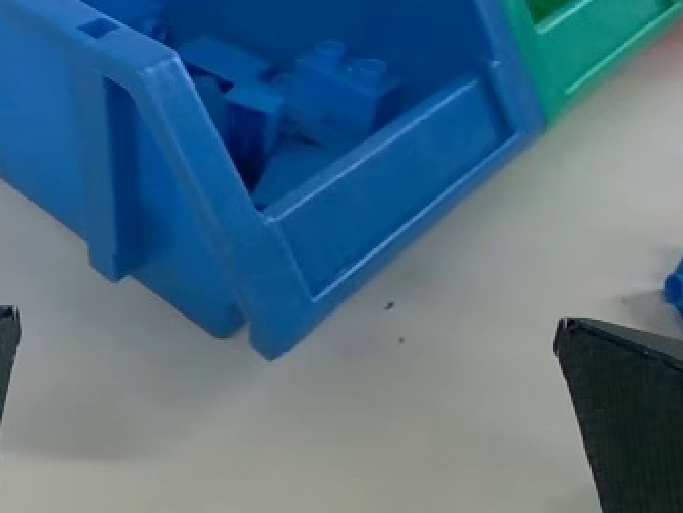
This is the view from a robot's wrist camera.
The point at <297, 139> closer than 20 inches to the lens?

Yes

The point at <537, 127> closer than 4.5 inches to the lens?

No

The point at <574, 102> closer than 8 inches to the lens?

No

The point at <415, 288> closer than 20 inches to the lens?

Yes

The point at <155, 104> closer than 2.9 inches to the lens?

No

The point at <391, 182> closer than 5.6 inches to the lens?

No

